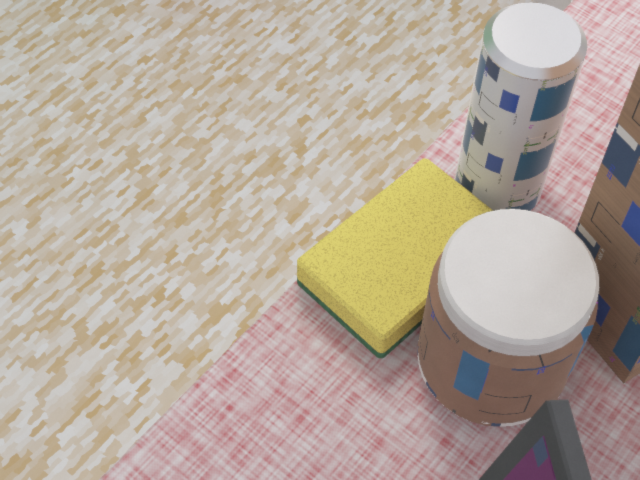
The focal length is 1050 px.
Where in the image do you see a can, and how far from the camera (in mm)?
[519, 103], 540 mm

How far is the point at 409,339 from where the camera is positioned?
0.59m

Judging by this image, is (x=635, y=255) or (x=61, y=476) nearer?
(x=635, y=255)

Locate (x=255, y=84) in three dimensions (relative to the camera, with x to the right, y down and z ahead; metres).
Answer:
(-0.115, -0.277, 1.875)

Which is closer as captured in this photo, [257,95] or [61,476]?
[61,476]

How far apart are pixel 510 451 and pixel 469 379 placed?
0.15 m

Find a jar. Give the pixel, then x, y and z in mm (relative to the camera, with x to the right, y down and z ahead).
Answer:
[506, 316], at (87, 36, 490)

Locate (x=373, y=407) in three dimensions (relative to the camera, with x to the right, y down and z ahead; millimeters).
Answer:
(29, 90, 568)

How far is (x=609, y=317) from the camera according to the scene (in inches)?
21.93

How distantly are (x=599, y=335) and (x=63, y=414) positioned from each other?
3.639 ft

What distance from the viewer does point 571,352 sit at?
50.2 cm

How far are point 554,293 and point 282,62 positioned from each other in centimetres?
146.0

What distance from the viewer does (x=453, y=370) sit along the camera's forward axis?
526 millimetres

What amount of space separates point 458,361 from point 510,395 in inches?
1.31

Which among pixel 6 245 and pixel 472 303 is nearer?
pixel 472 303

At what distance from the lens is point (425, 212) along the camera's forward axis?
1.987ft

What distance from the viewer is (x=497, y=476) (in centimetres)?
38.5

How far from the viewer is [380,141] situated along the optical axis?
1808 millimetres

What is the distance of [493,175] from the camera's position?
59.5cm
